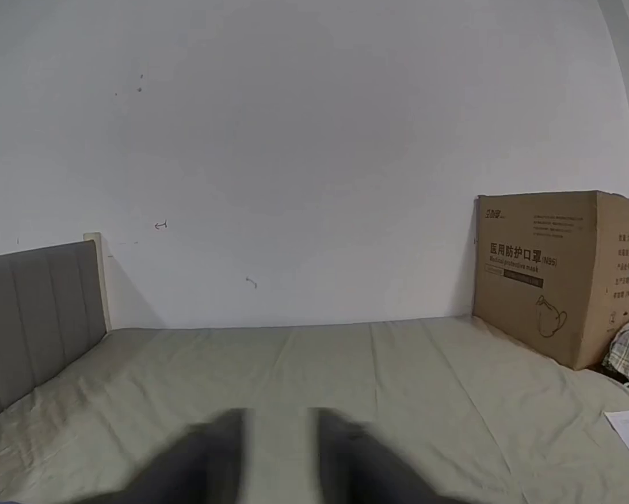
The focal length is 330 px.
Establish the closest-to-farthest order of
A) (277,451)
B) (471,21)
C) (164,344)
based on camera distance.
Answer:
(277,451)
(164,344)
(471,21)

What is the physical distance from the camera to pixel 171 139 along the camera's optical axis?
1.083 meters

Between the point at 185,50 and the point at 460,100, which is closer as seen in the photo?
the point at 185,50

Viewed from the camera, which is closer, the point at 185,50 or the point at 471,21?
the point at 185,50

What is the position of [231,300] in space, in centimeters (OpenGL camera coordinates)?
(-30.7, -17.9, -117.0)

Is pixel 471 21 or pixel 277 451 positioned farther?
pixel 471 21

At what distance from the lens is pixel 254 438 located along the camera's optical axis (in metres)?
0.524

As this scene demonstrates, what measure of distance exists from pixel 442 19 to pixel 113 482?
180.2 centimetres

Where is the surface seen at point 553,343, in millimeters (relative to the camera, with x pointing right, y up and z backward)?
(737, -263, -807)

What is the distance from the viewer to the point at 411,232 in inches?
48.07

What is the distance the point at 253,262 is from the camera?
1.165 m

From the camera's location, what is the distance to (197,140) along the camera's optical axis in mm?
1095

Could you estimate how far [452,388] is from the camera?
27.15 inches

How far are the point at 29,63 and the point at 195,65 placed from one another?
2.869 feet

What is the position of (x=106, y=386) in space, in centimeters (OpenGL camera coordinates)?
(-50.9, -33.1, -64.7)

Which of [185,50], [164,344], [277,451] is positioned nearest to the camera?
[277,451]

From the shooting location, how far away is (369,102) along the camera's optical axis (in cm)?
114.8

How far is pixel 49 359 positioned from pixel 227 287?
2.181 ft

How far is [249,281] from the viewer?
3.842 feet

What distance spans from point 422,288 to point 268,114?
0.879 metres

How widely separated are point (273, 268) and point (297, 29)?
93.8 cm

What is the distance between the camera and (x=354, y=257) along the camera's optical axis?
1205 mm

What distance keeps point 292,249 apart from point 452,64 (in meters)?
1.020
